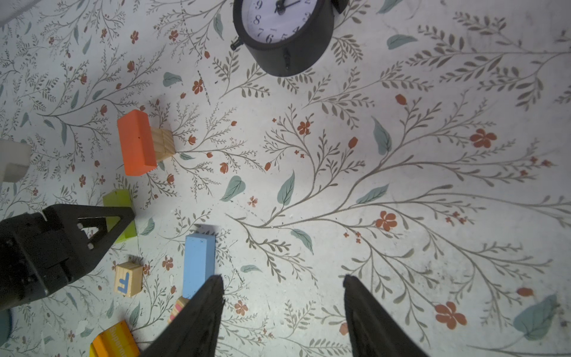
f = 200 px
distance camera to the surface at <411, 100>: 167 mm.
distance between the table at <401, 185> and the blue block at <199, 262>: 206 mm.
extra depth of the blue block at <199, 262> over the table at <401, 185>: 42 mm.
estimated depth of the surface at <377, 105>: 176 mm.
